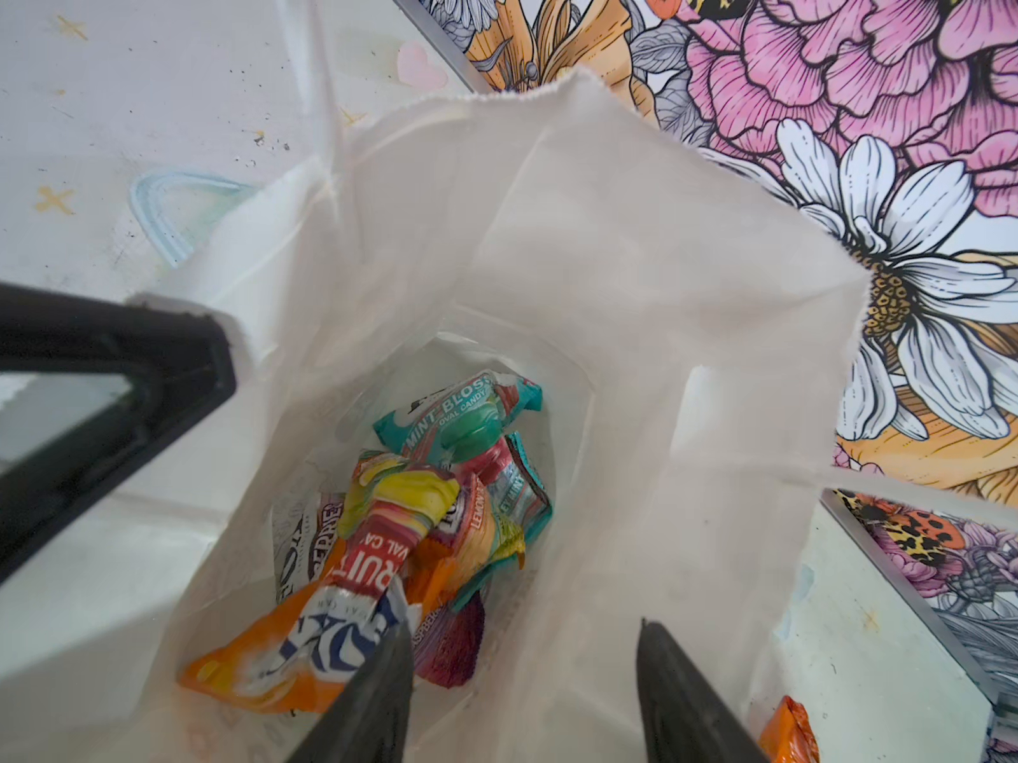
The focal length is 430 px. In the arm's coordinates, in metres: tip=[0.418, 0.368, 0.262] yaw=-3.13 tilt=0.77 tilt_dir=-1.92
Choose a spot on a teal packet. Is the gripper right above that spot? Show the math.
Teal packet: at (460, 416)
Spot straight below the gripper: (438, 579)
Gap right in the image ≈ 0.018 m
Gap up in the image ≈ 0.087 m
Image right, in the arm's axes = (cos(yaw), sin(yaw)) = (cos(-3.13), sin(-3.13)) = (-1.000, -0.012)
Image up, in the arm's axes = (-sin(yaw), cos(yaw)) = (0.012, -1.000)
Move = gap right * image right + gap up * image up = 0.018 * (-1.000, -0.012) + 0.087 * (0.012, -1.000) = (-0.017, -0.087) m
Target = tip + move = (0.418, 0.368) + (-0.017, -0.087) = (0.401, 0.281) m
Length of the move = sqrt((-0.017)^2 + (-0.087)^2) = 0.089 m
Lined up (within 0.02 m)? 0.089 >= 0.02, so no
